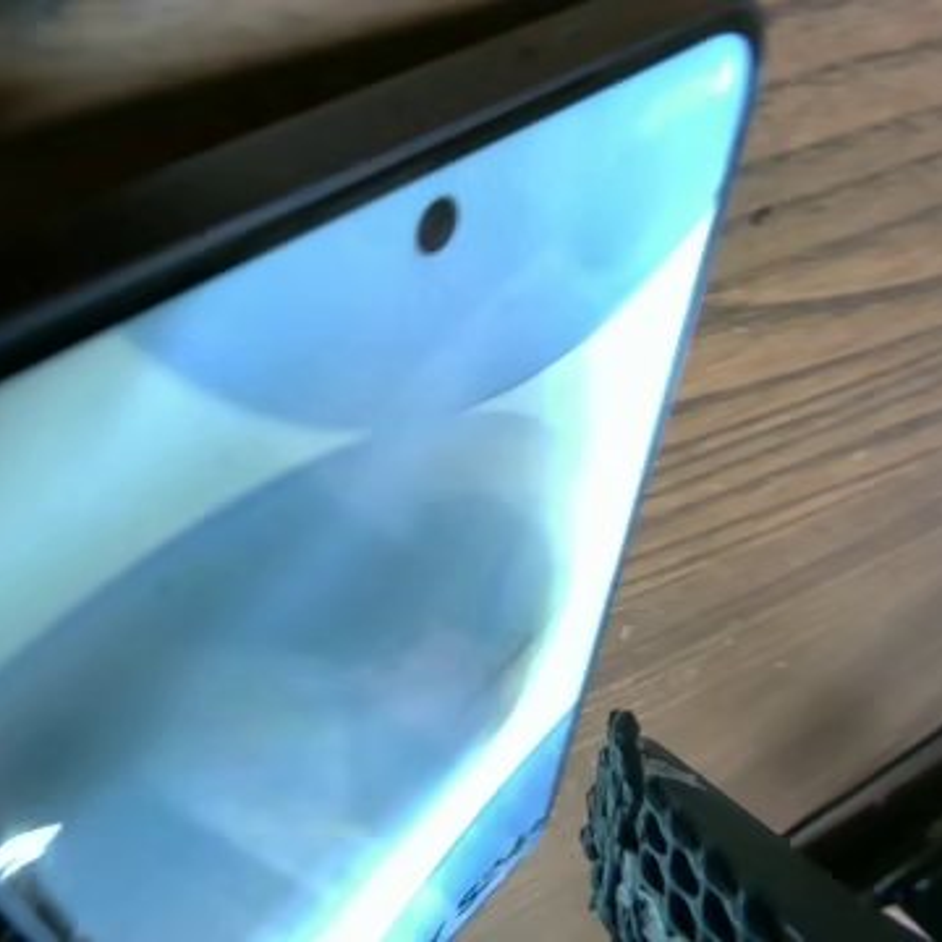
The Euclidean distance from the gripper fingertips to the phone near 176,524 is 2.0 in.
